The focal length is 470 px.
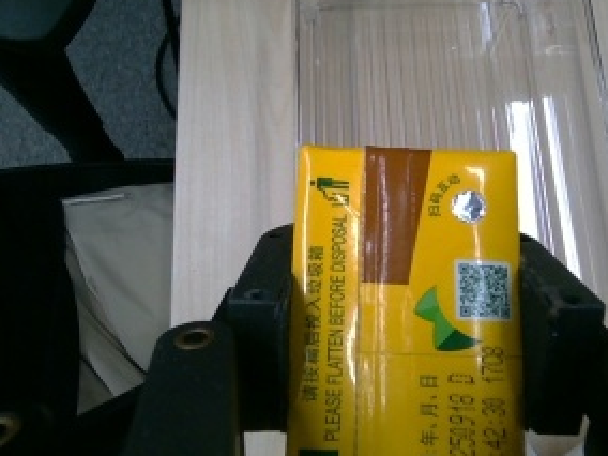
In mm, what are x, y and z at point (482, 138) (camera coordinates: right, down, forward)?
(118, -60, 297)

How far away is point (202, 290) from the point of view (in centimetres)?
29.1

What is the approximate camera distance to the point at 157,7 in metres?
1.063

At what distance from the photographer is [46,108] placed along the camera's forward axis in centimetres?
46.6

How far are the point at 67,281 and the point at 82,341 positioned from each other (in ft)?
0.160

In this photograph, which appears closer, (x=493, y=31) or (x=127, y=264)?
(x=493, y=31)

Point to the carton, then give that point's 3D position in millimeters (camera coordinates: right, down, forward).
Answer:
(405, 298), at (18, 12, 79)

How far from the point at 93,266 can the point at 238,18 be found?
0.223 metres

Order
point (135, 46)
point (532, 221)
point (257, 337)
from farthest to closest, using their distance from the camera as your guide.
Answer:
point (135, 46), point (532, 221), point (257, 337)

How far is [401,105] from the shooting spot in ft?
1.010

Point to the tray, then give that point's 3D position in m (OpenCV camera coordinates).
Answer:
(452,65), at (0.103, -0.113, 0.312)

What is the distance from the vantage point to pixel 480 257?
79mm

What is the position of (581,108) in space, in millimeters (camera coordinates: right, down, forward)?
(187, -81, 295)

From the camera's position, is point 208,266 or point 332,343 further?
point 208,266

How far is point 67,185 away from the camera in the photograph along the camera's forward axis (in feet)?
1.630

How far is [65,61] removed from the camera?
419 mm

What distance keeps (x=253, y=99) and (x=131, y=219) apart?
161 mm

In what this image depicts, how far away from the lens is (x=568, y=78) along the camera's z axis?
0.302 metres

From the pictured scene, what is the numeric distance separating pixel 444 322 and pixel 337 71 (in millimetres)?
270
